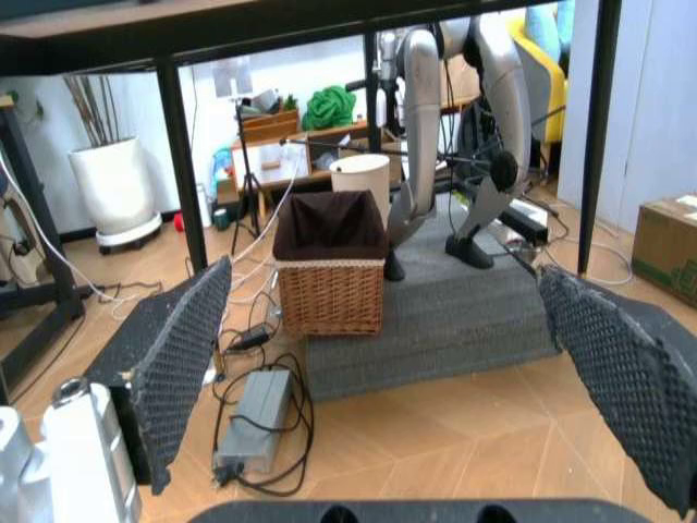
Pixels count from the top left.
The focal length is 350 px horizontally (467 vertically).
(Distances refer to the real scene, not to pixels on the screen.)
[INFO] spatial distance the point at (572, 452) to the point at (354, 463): 50.8 cm
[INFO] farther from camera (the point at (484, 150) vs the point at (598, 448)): The point at (484, 150)
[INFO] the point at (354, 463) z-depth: 85.7 cm
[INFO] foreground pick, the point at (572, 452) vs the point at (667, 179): The point at (572, 452)
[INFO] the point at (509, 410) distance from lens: 91.6 cm
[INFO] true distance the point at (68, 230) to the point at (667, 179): 351.8 cm
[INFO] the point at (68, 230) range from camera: 252.8 cm
